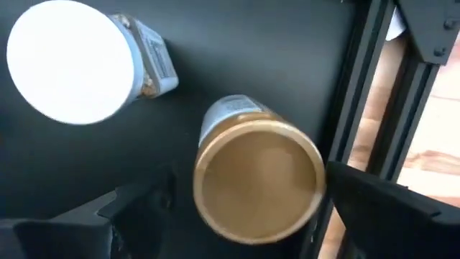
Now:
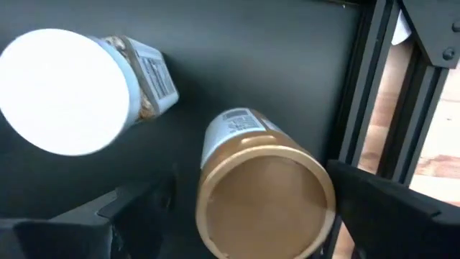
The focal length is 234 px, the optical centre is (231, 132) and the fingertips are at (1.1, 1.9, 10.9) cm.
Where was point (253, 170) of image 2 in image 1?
[248, 144]
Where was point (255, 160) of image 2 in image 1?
[250, 135]
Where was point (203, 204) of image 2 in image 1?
[199, 176]
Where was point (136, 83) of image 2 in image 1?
[141, 58]
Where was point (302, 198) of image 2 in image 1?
[293, 176]
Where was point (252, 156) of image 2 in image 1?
[247, 131]
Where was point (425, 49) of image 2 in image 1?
[418, 45]
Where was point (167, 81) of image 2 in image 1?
[168, 65]
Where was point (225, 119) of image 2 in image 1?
[223, 103]
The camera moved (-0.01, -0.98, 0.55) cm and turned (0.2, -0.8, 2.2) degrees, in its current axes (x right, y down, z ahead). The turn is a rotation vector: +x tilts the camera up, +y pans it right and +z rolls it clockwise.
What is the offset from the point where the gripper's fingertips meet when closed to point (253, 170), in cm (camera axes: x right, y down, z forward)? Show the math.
In image 1: (248, 144)
Lens distortion: small
Corrected for the turn = (248, 144) rotated by (-0.2, 0.8, -2.2) degrees = (252, 144)
Shift in y = 144 - 170 = -26 px
Pixels from centre = 144 - 132 = 12 px
Depth = (focal length · move down - pixels from centre · move ahead) / shift = (234 · (-0.98) - 12 · 0.55) / (-26) = (-229.32 - 6.6) / (-26) = -235.92 / (-26) = 9.1 cm
Right of the camera = (x - centre x) · depth / focal length = (253 - 231) · 9.1 / 234 = 0.9 cm
Down from the camera = (y - centre y) · depth / focal length = (170 - 132) · 9.1 / 234 = 1.5 cm
Offset = (right, down, depth) - fingertips = (0.9, 1.5, 9.1) - (1.1, 1.9, 10.9) = (-0.2, -0.4, -1.8) cm
Between the fingers? yes
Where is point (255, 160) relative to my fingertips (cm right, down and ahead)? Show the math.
In image 1: (250, 135)
Lens distortion: small
Corrected for the turn = (250, 135) rotated by (-0.2, 0.8, -2.2) degrees = (253, 135)
Shift in y = 135 - 160 = -25 px
Pixels from centre = 135 - 132 = 3 px
Depth = (focal length · move down - pixels from centre · move ahead) / shift = (234 · (-0.98) - 3 · 0.55) / (-25) = (-229.32 - 1.65) / (-25) = -230.97 / (-25) = 9.2 cm
Right of the camera = (x - centre x) · depth / focal length = (255 - 231) · 9.2 / 234 = 0.9 cm
Down from the camera = (y - centre y) · depth / focal length = (160 - 132) · 9.2 / 234 = 1.1 cm
Offset = (right, down, depth) - fingertips = (0.9, 1.1, 9.2) - (1.1, 1.9, 10.9) = (-0.2, -0.8, -1.7) cm
Between the fingers? maybe
